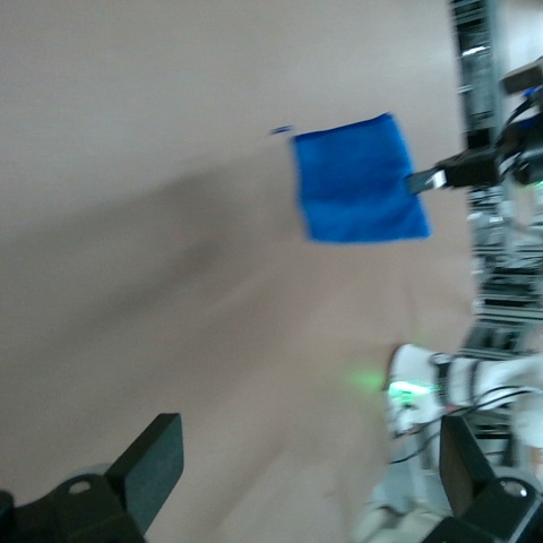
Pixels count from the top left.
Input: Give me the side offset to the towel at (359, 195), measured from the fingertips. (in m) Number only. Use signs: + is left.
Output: -0.033
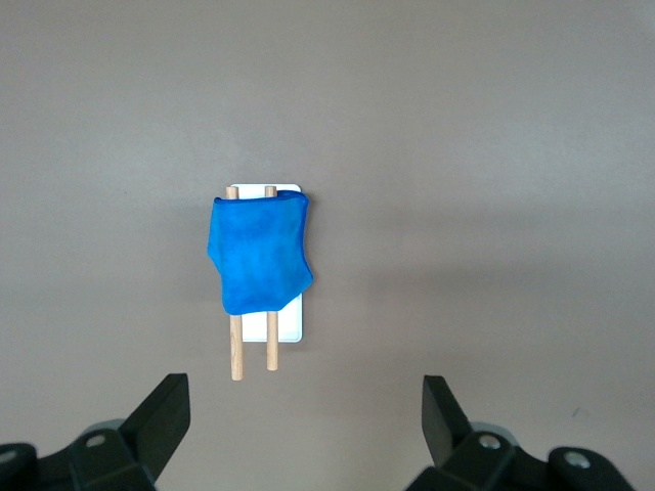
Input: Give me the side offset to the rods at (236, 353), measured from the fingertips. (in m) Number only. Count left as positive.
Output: 0.107
